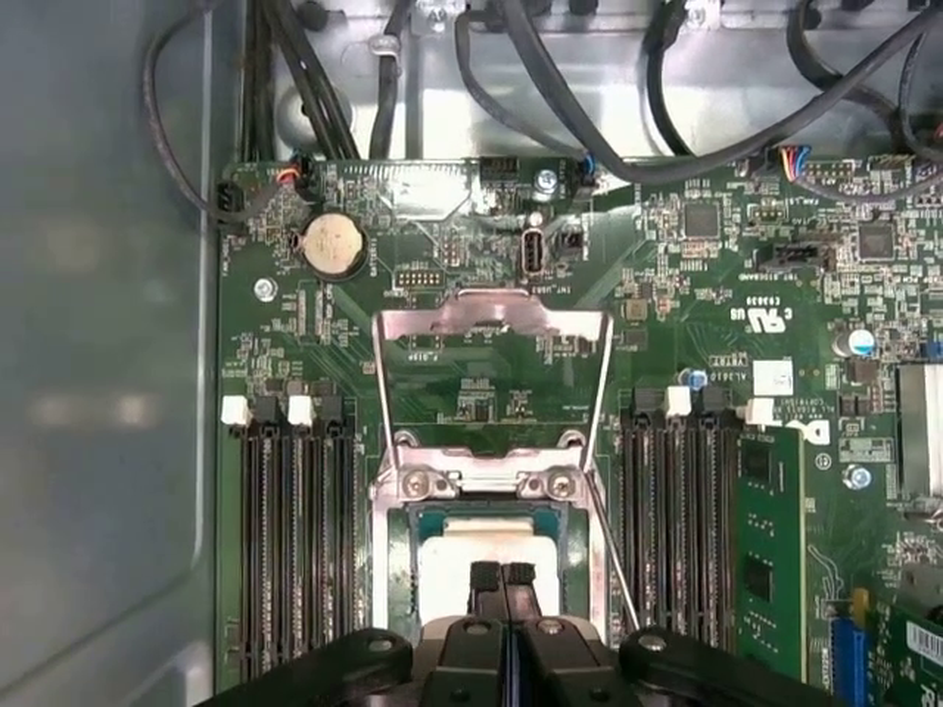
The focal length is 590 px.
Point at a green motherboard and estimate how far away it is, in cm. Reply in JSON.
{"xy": [768, 308], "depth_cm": 19.2}
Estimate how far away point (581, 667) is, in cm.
9.5
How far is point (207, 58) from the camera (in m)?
0.192
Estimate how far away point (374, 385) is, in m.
0.192
